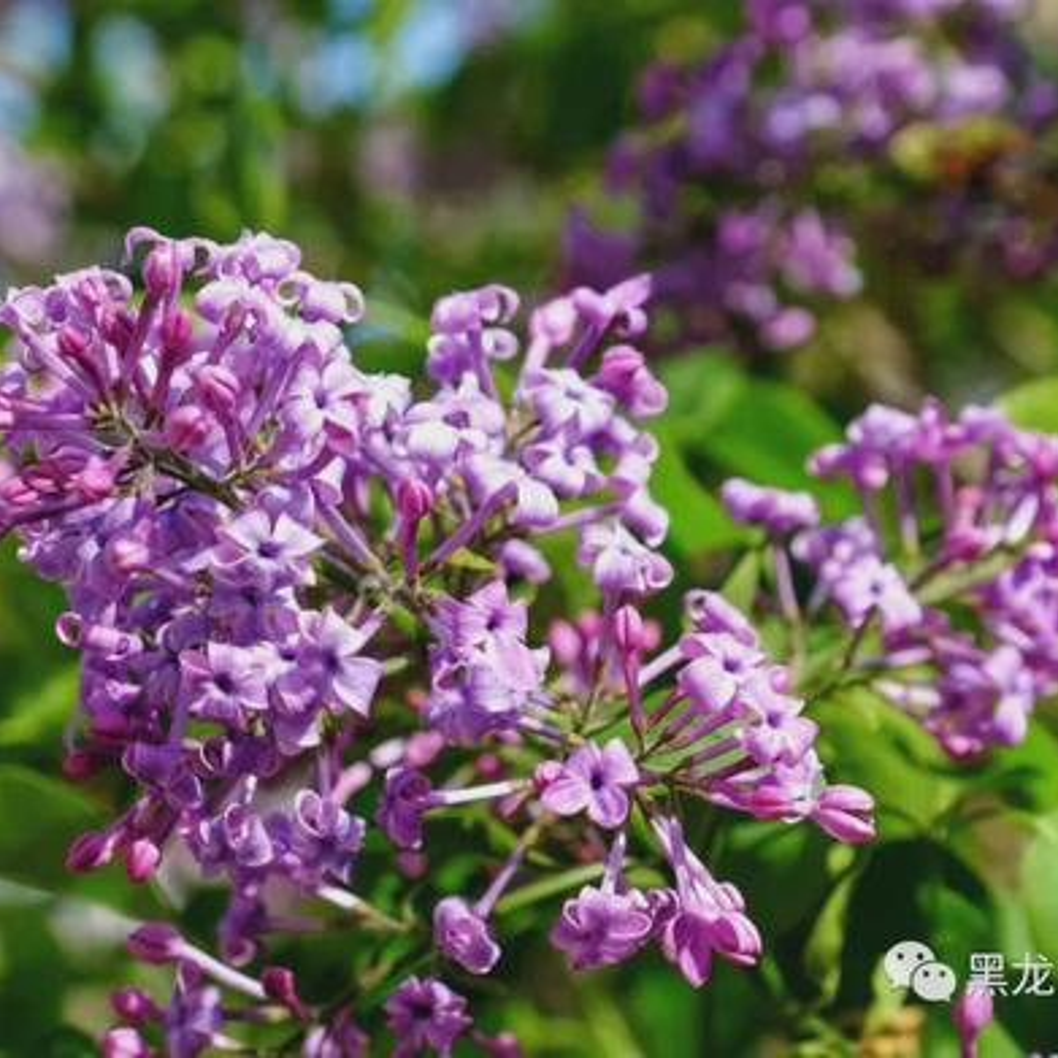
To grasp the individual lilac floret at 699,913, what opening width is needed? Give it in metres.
about 0.011 metres

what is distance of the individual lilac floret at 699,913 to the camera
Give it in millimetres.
about 347 millimetres

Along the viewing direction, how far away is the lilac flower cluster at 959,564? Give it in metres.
about 0.398 metres

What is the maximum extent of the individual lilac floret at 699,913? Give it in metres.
about 0.019 metres

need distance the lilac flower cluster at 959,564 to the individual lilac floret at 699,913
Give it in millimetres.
about 76 millimetres

